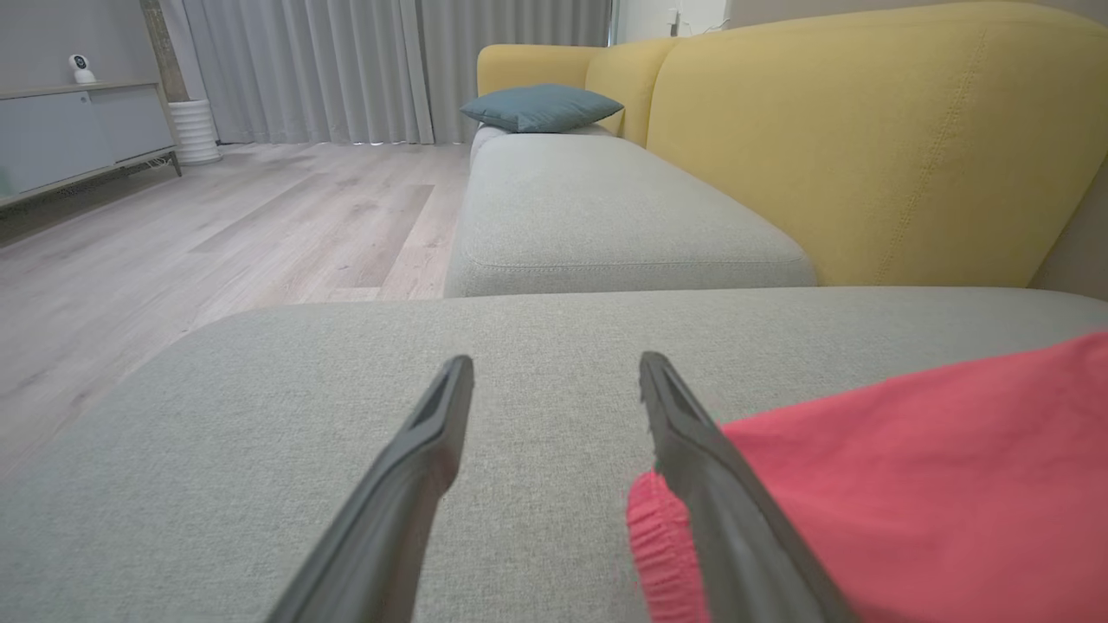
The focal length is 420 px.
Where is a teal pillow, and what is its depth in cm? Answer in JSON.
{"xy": [544, 106], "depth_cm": 153.0}
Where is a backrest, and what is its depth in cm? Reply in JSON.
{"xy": [898, 128], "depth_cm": 53.9}
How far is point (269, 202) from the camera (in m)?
1.933
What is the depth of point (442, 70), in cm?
319.5
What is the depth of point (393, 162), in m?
2.774
